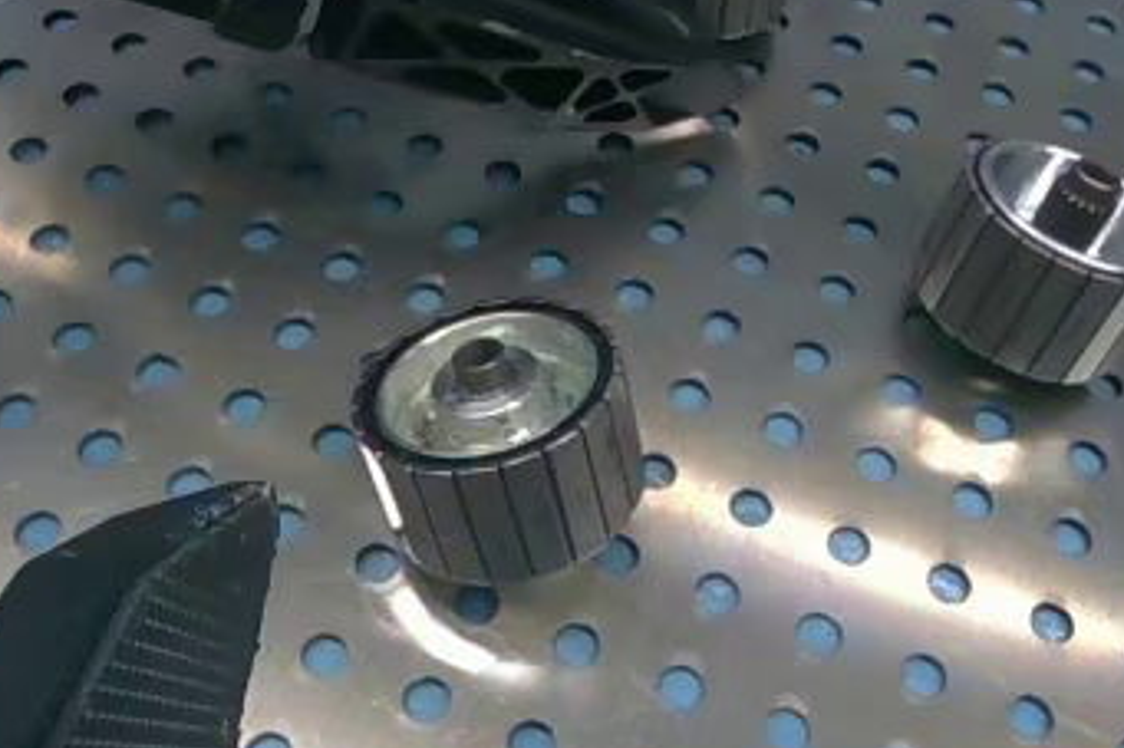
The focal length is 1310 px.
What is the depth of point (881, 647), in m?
0.206
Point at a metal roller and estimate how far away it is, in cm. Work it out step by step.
Pixel: (499, 439)
Edge pixels: (372, 483), (631, 403)
Apparent size = sqrt((631 - 372)**2 + (483 - 403)**2) = 271 px
Real size ~ 4.0 cm
Distance = focal length * real size / apparent size = 1310 * 4.0 / 271 = 19.3 cm
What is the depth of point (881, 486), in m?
0.224
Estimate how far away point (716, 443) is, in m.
0.226
